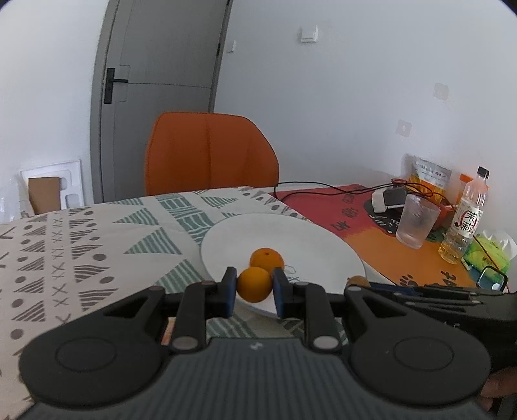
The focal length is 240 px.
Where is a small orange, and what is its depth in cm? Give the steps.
Position in the image: (254, 282)
Edges: (245, 300), (263, 269)
Apparent size = √((263 - 245)² + (300 - 269)²) = 36 px
Real size ≈ 2.0 cm
Distance = focal length · real size / apparent size = 240 · 2.0 / 36 = 13.3 cm
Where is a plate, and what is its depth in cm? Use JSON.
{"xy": [315, 256], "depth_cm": 33.3}
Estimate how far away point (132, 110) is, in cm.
128.6
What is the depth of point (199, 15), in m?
1.20
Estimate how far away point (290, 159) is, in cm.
113.9
